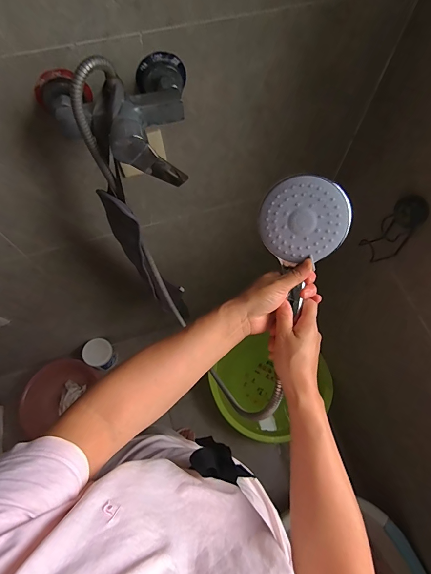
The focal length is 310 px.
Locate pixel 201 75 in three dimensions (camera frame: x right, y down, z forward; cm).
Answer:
(-2.2, -33.5, 49.9)

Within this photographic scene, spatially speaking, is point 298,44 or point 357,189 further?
point 357,189

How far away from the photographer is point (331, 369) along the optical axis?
115.4cm

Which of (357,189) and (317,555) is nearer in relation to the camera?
(317,555)

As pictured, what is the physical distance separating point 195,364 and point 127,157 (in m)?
0.29

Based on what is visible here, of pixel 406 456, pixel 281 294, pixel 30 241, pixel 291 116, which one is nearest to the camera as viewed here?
pixel 281 294

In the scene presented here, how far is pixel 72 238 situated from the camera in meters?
0.73

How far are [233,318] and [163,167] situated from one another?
0.817 ft

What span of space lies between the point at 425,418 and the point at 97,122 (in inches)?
36.77

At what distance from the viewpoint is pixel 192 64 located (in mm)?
480

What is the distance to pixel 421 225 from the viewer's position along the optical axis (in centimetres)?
60.5

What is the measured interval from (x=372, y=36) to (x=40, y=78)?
531 mm

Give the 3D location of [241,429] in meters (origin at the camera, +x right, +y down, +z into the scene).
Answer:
(0.101, 0.544, 1.201)

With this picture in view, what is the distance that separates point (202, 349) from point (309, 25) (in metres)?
0.51

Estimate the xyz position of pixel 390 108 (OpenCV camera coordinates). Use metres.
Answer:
(0.335, -0.343, 0.605)

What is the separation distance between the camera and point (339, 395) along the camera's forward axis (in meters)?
1.18

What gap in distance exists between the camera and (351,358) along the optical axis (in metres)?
1.02

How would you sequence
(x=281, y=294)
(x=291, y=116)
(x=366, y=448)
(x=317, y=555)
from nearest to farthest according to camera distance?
(x=317, y=555)
(x=281, y=294)
(x=291, y=116)
(x=366, y=448)

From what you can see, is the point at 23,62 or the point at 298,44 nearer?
the point at 23,62

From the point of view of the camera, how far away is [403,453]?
0.91 metres

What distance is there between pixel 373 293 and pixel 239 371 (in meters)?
0.68

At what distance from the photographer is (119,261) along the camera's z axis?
0.85 metres

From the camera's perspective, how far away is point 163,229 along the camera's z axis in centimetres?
82.4
